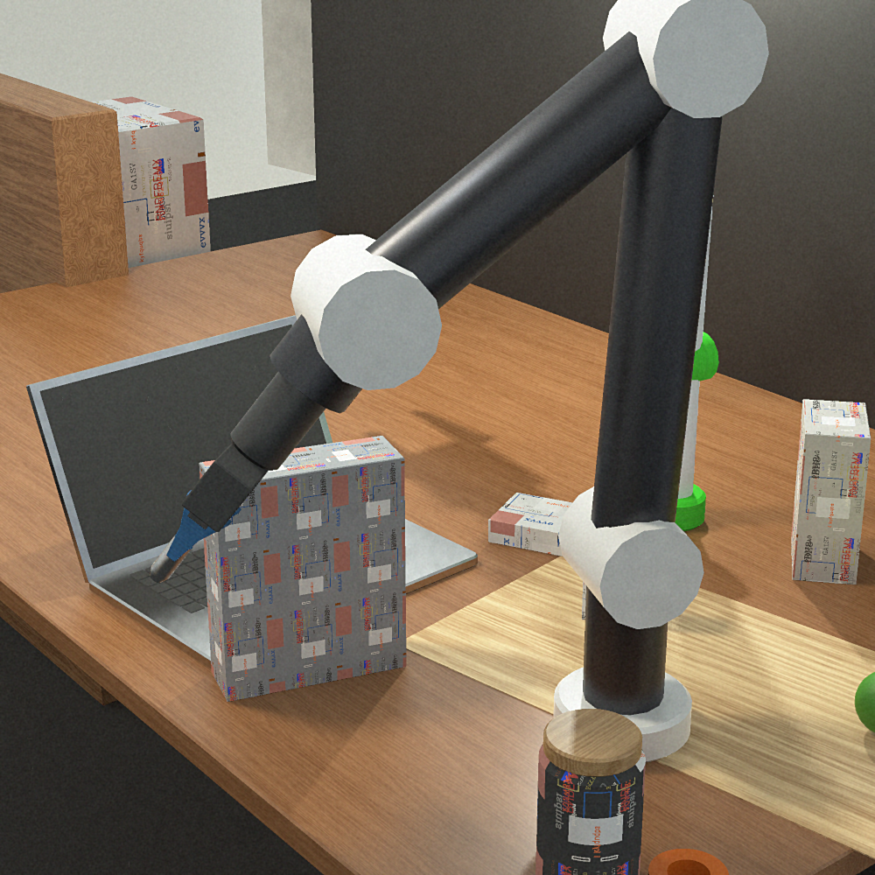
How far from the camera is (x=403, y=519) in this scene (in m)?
1.516

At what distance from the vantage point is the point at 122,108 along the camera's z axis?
2.881m

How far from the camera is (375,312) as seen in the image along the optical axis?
1195 mm

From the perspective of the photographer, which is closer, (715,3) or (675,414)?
(715,3)

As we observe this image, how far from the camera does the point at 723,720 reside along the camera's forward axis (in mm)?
1484

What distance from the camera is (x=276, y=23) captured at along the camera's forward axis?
6621 mm

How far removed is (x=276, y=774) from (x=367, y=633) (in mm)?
184

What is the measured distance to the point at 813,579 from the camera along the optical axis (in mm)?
1733

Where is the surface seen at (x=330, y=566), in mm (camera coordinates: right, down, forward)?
(-96, 115, 1506)

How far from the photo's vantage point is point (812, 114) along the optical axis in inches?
82.01

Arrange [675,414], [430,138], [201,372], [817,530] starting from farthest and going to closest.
[430,138]
[201,372]
[817,530]
[675,414]

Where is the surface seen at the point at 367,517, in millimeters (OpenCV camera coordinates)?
(-62, 71, 1502)

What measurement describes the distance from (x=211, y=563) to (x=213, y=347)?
403 mm

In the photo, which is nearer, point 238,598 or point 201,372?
point 238,598

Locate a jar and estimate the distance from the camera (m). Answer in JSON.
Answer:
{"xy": [590, 794], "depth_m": 1.193}

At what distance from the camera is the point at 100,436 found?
1.741 m

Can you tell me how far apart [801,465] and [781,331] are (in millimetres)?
525

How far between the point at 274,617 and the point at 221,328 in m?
1.060
